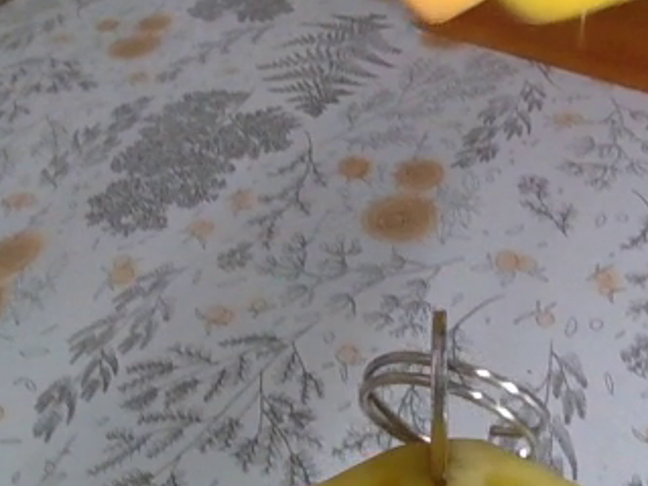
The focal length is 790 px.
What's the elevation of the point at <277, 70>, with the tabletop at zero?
roughly 0.0 inches
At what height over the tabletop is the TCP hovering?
roughly 6.9 inches
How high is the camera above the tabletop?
roughly 10.2 inches
